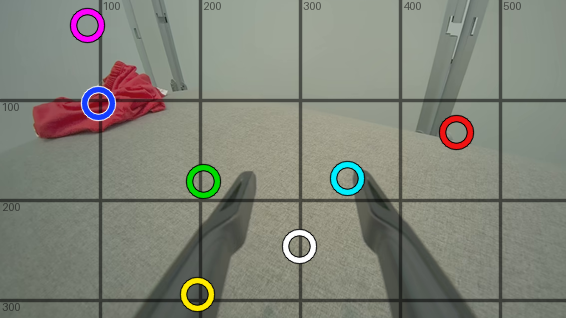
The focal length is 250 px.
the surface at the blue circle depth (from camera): 0.413 meters
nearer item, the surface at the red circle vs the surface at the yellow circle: the surface at the yellow circle
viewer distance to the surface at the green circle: 0.262 meters
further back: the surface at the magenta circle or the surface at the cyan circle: the surface at the magenta circle
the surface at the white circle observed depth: 0.188 meters
